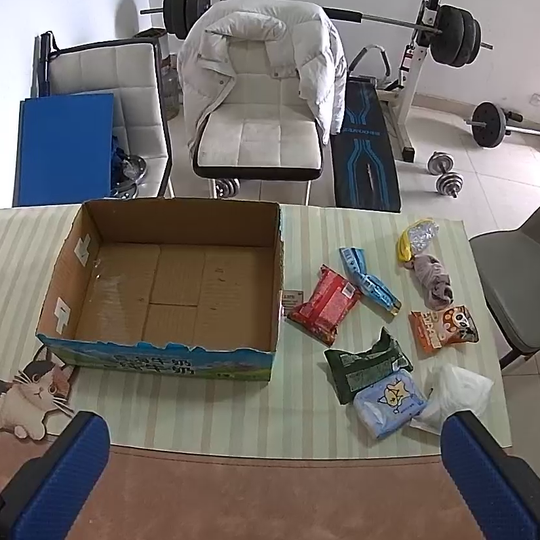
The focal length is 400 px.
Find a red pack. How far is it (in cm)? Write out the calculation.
Location: (324, 303)
Opposite edges: (308, 333), (345, 277)
Size in the image = √((345 - 308)² + (333 - 277)²) = 67 px
True size ≈ 11.4 cm
Depth = focal length × true size / size in the image = 400 × 11.4 / 67 = 68.1 cm
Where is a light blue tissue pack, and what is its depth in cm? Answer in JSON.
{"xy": [390, 407], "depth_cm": 55.0}
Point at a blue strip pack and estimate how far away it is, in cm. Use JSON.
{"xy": [367, 283], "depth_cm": 66.3}
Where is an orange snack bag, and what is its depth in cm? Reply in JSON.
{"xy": [442, 329], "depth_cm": 62.7}
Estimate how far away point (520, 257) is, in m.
1.119
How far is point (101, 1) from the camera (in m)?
1.252
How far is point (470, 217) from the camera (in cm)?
177.5
